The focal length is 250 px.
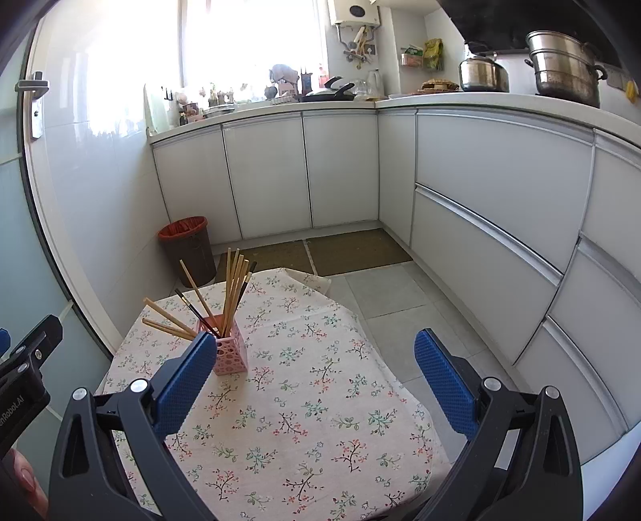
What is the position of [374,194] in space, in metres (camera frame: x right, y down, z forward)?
(0.332, -0.405, 1.354)

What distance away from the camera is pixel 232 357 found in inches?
16.25

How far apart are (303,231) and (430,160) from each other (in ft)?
2.719

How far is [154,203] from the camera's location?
102.8cm

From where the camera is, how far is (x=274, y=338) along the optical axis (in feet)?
1.675

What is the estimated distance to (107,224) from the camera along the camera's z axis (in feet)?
2.123

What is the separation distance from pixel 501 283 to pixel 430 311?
1.160 ft

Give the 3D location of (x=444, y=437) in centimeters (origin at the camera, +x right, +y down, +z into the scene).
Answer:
(33.8, 45.8, 46.8)

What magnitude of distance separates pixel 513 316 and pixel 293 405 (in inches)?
24.24

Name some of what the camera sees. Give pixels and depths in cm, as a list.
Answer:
- tablecloth (321,401): 37.6 cm
- holder (230,353): 40.7 cm

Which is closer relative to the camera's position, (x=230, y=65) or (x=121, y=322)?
(x=121, y=322)

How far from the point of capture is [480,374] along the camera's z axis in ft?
1.977

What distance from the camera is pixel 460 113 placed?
22.09 inches

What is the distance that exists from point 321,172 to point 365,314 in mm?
768

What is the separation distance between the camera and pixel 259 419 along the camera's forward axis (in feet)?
1.143

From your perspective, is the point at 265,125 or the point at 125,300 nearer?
the point at 125,300

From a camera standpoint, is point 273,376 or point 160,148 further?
point 160,148

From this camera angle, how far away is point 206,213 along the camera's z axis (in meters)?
1.237
